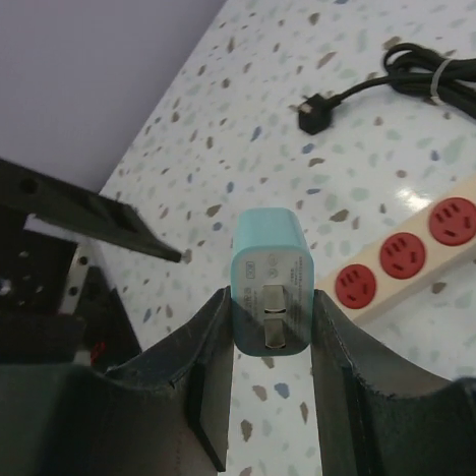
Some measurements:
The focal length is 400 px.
### What's the camera depth reading for the teal plug at 270,279 (cm)? Round it. Number only.
13

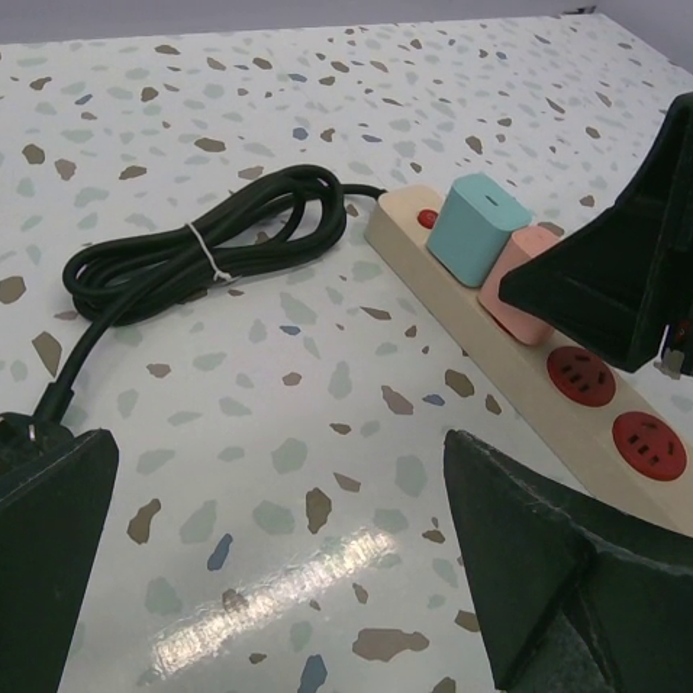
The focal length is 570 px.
### What's the camera depth reading for the strip at 690,505 (cm)? Round it. Number only.
26

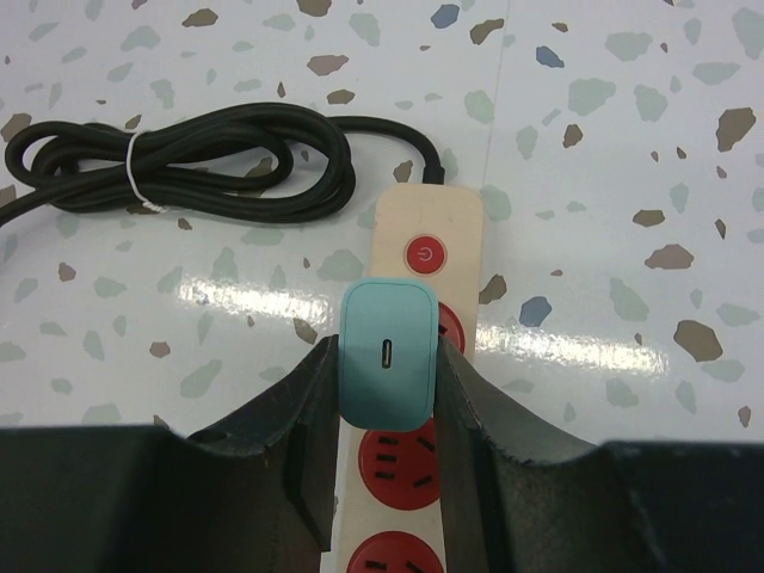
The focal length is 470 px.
### What's the camera depth reading for the red switch at 425,254 (cm)? Round it. Number only.
19

